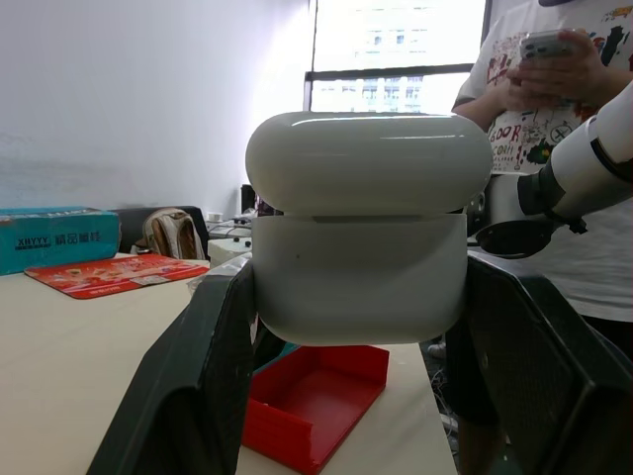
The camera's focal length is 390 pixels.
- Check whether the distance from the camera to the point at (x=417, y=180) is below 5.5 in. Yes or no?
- yes
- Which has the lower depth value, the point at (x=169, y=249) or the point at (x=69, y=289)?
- the point at (x=69, y=289)
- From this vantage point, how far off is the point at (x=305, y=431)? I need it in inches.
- about 9.7 in
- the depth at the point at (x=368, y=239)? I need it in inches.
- about 3.4 in
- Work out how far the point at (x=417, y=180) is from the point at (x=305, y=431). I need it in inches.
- about 8.5 in
